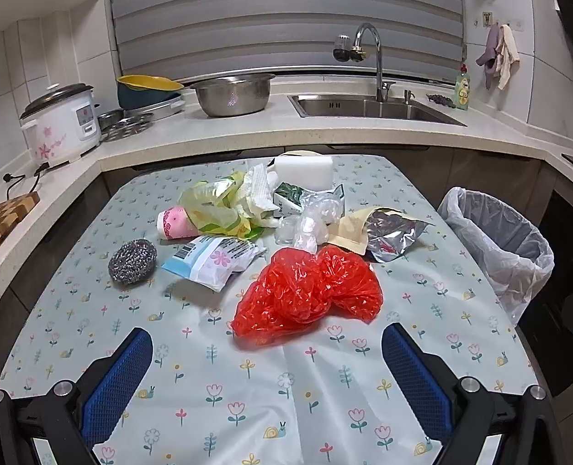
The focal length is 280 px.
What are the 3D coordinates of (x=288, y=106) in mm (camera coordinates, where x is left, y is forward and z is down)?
(-11, 878, -422)

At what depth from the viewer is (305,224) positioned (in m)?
0.356

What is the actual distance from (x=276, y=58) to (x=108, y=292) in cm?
112.7

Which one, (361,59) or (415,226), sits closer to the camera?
(415,226)

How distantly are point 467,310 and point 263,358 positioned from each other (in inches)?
9.69

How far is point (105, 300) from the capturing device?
32.1cm

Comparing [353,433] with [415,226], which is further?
[415,226]

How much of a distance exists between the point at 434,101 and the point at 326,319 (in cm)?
125.1

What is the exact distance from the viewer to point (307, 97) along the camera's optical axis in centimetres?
105.7

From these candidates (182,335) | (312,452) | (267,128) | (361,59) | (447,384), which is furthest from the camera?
(361,59)

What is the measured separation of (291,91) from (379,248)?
97.0 centimetres

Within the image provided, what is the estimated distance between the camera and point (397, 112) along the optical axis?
1.056 m

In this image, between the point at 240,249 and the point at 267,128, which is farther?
the point at 267,128

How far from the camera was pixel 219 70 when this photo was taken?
3.474 feet

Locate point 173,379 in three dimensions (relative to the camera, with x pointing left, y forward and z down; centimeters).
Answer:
(11.0, 23.5, 14.6)

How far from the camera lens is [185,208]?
339 mm

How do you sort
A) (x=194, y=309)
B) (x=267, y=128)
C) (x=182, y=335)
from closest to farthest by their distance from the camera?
(x=182, y=335) < (x=194, y=309) < (x=267, y=128)

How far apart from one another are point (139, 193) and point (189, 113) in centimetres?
49.1

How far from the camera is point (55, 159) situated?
596mm

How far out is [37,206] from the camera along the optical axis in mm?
430

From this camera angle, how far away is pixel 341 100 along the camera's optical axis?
1067 mm

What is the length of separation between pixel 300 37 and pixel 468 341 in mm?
1225

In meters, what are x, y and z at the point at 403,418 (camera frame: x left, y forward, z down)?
(-0.107, 0.193, 0.162)
